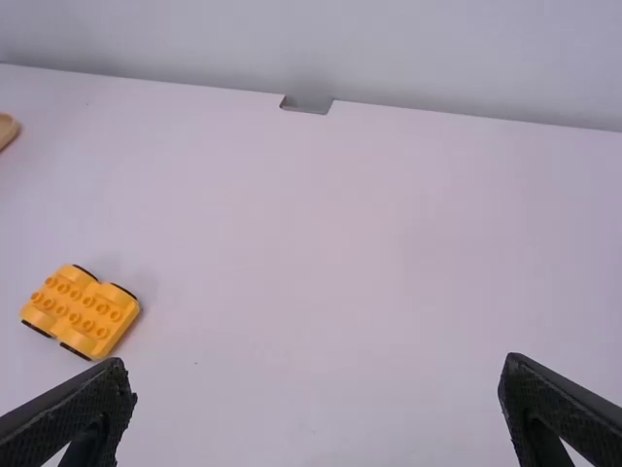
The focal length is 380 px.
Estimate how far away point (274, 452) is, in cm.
25.9
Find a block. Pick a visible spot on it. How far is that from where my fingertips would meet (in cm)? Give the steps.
Where the fingertips would meet: pixel (315, 377), depth ≈ 9.5 cm
Block: pixel (87, 313), depth ≈ 31.2 cm
Ahead = object depth − fingertip depth = 31.2 − 9.5 = 21.7 cm
Right of the fingertips ≈ -18.6 cm
Down from the fingertips ≈ 2.8 cm
Straight-line distance = √(ahead² + right² + down²) = √(21.7² + (-18.6)² + 2.8²) = 28.7 cm
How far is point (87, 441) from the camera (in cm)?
8.2
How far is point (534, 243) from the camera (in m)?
0.34
